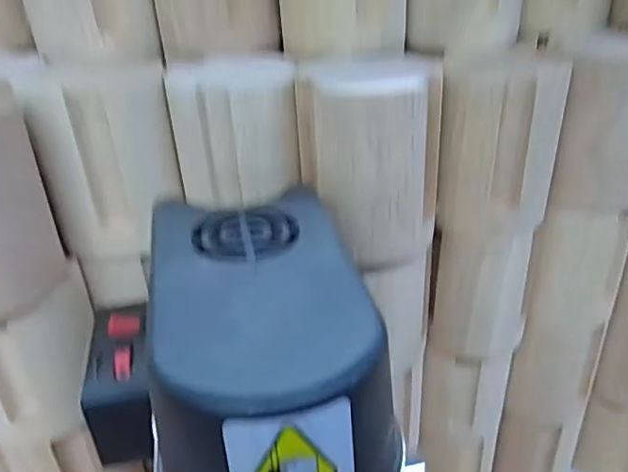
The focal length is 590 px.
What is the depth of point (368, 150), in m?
0.304
